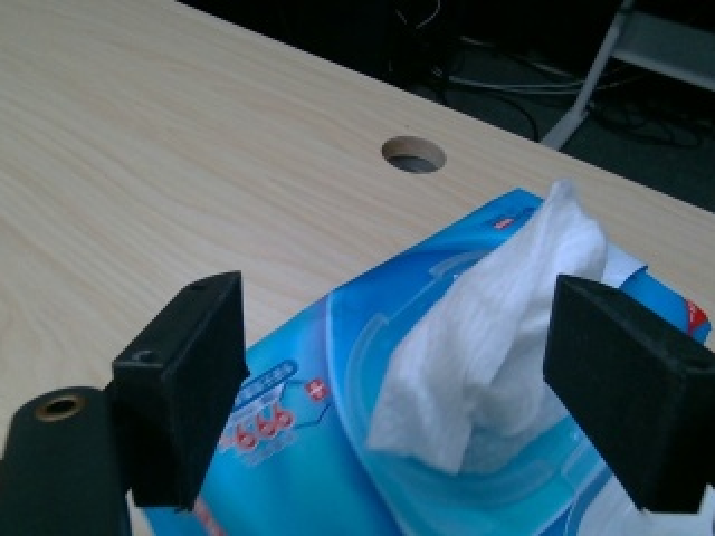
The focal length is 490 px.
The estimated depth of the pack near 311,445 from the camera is one hundred forty-five millimetres.
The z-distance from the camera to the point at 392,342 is one hundred seventy millimetres.
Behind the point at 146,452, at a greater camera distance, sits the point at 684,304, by one hundred twenty-four millimetres.
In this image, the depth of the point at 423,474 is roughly one hundred forty-five millimetres.
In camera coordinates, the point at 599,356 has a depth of eighty-one millimetres.
